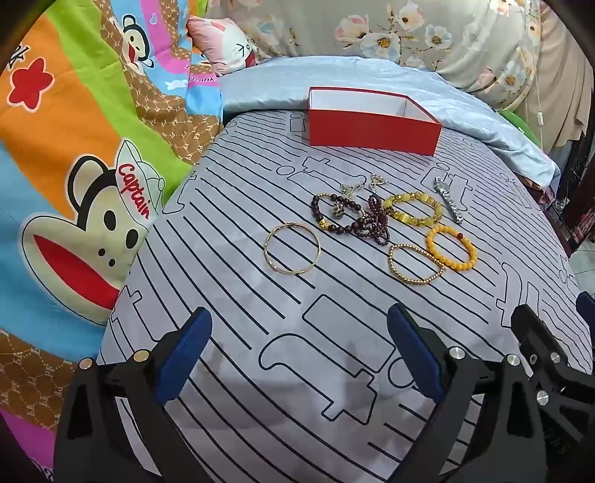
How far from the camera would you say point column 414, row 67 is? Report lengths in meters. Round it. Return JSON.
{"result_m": 0.88}
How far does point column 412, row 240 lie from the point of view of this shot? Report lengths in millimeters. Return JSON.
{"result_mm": 225}
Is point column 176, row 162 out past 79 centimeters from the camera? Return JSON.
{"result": false}
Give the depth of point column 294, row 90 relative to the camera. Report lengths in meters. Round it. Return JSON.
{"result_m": 0.48}
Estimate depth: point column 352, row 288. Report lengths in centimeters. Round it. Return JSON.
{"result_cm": 19}
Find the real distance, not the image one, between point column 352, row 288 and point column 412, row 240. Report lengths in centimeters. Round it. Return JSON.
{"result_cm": 9}
